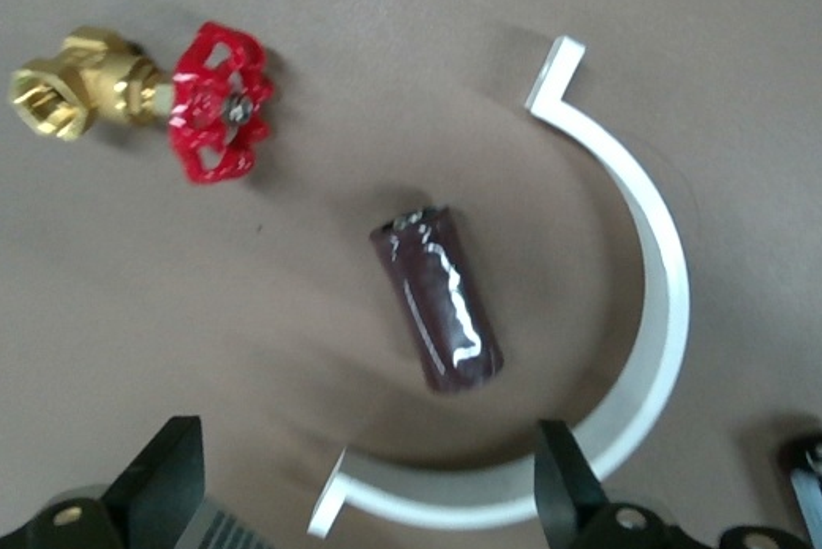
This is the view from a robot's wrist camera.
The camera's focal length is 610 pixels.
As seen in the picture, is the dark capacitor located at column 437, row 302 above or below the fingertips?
Above.
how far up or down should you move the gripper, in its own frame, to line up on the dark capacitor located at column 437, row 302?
Up 3.1 cm.
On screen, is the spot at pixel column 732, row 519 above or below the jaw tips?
Below.
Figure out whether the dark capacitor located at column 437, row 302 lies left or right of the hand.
Right.
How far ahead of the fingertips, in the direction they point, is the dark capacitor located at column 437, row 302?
Roughly 5.1 cm.
